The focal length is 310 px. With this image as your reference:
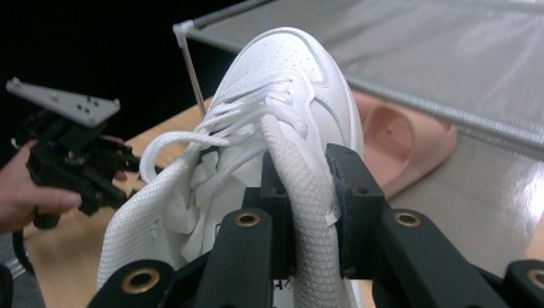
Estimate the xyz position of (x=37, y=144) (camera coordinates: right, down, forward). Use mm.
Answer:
(-222, -9, 298)

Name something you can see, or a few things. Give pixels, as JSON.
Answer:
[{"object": "sneaker", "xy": [280, 101]}]

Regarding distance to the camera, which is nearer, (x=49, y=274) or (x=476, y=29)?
(x=476, y=29)

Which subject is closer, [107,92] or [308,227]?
[308,227]

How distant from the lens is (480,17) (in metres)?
0.332

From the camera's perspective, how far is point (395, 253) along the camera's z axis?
6.2 cm

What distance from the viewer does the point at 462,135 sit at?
45.6cm

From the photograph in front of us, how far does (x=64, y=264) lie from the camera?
1.263 ft

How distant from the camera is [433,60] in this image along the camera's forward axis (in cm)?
27.4

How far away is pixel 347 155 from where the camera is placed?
100 mm

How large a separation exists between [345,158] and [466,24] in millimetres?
329

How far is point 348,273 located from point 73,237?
44.7 cm

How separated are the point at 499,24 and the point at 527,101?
15.5 cm

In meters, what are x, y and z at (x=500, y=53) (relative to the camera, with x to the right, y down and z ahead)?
(0.207, -0.091, 0.270)

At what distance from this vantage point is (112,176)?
1.199 feet

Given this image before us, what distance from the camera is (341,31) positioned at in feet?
1.165

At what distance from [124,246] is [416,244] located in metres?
0.078

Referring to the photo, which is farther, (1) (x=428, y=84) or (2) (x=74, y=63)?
(2) (x=74, y=63)
